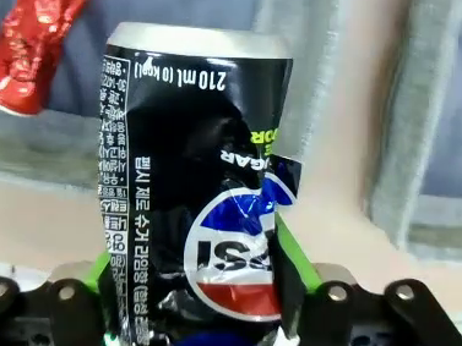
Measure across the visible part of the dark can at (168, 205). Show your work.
Actual size ≈ 4.4 cm
Edges: (100, 202), (273, 210)
Size in pixels = √((273 − 100)² + (210 − 202)²) = 173 px
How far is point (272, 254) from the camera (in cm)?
11.3
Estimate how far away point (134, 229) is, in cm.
11.1
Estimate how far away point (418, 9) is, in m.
0.295
